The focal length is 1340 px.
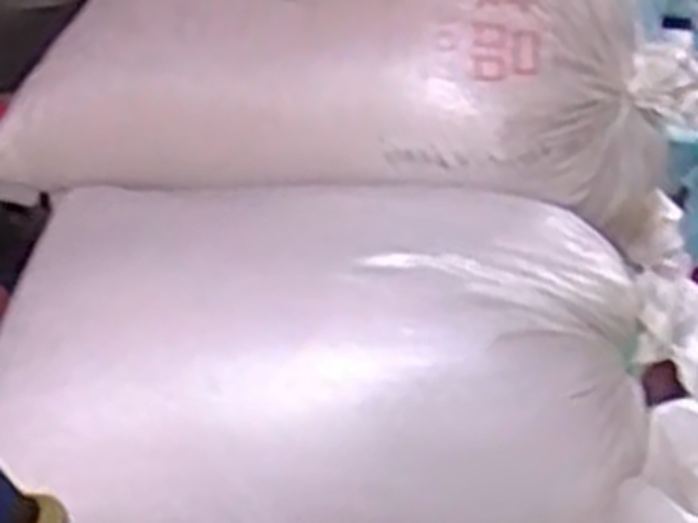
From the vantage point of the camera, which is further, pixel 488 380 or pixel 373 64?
pixel 373 64

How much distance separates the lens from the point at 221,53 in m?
1.495

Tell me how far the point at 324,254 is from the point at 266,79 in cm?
24.5

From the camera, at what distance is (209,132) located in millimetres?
1478

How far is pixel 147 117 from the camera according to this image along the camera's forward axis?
4.945 ft

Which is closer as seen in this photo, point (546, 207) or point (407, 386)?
point (407, 386)

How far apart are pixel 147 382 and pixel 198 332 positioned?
0.070 metres

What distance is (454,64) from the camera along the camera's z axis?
1.368 m

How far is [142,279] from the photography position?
1.405 meters

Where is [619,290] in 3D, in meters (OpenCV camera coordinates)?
(0.270, 0.029, 1.327)

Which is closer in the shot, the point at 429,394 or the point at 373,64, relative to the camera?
the point at 429,394

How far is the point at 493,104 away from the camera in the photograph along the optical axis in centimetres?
137.7

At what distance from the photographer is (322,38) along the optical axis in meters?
1.450

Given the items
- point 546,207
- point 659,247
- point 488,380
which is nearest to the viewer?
point 488,380

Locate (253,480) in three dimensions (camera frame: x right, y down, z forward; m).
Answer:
(-0.095, 0.218, 1.328)

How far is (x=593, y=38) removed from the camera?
144.0cm

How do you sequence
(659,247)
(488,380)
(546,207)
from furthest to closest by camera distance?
(659,247) > (546,207) > (488,380)

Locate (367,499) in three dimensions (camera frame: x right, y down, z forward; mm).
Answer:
(18, 230, 1287)

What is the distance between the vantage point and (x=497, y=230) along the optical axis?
132.9 centimetres

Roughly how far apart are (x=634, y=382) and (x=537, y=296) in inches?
6.16

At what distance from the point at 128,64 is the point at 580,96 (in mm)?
507

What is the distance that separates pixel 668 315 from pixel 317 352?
0.355 metres

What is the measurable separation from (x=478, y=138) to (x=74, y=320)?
1.491 ft
